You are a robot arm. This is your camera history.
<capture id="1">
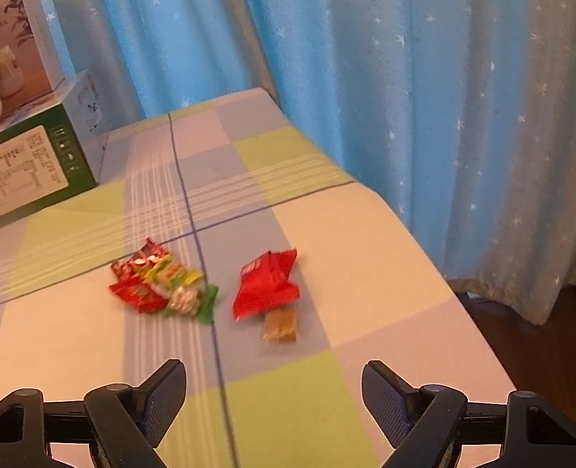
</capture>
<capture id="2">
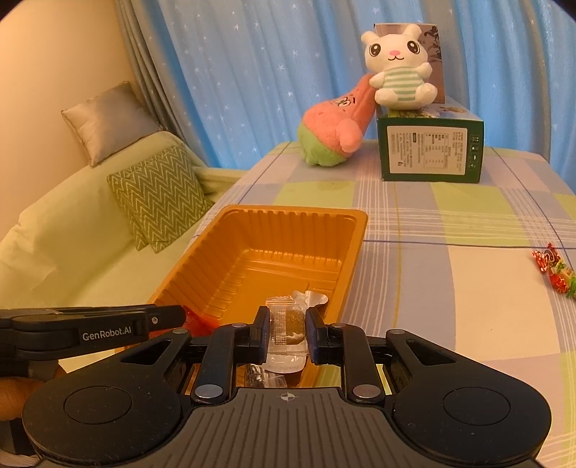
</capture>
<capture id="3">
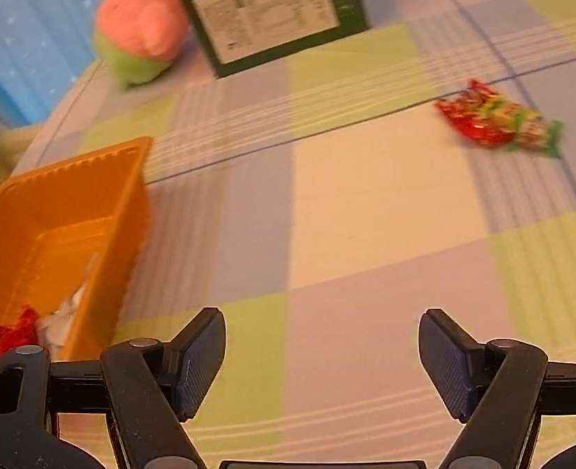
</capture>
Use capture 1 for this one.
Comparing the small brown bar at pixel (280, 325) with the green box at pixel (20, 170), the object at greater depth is the green box.
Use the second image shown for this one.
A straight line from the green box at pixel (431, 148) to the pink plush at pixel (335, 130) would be 19 cm long.
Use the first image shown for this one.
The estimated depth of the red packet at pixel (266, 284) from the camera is 29 cm.
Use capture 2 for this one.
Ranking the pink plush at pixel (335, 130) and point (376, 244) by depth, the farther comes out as the pink plush at pixel (335, 130).
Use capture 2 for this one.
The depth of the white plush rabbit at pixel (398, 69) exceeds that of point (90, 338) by 26 cm.
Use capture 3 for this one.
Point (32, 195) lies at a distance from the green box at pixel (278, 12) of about 35 cm.
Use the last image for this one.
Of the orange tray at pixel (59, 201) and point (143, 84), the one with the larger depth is point (143, 84).
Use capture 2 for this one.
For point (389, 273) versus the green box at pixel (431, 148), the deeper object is the green box at pixel (431, 148).
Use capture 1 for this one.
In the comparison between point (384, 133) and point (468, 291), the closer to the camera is point (384, 133).
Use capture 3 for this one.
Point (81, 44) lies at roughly 118 cm from the camera.
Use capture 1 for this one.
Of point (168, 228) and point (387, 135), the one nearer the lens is point (168, 228).
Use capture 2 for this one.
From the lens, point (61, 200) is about 86 cm away.
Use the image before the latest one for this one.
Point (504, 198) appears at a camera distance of 37 cm.
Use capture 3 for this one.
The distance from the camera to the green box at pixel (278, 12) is 58 cm.
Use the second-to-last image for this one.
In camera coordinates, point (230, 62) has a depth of 91 cm.
